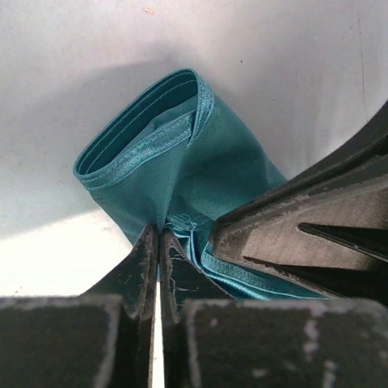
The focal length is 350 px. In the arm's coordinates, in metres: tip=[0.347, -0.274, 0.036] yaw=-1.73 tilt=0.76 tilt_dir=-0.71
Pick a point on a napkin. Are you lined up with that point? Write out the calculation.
Napkin: at (176, 154)
Where the gripper would land, going straight down: (137, 219)
Gap right in the image ≈ 0.005 m
Gap up in the image ≈ 0.036 m
Image right, in the arm's axes = (cos(yaw), sin(yaw)) = (cos(-1.73), sin(-1.73)) = (-0.159, -0.987)
Image up, in the arm's axes = (-sin(yaw), cos(yaw)) = (0.987, -0.159)
Move = gap right × image right + gap up × image up = 0.005 × (-0.159, -0.987) + 0.036 × (0.987, -0.159) = (0.035, -0.011) m
Goal = tip + move = (0.347, -0.274) + (0.035, -0.011) = (0.382, -0.285) m
Length of the move = √(0.035² + (-0.011)²) = 0.037 m
Lined up (within 0.02 m)? 0.037 ≥ 0.02, so no
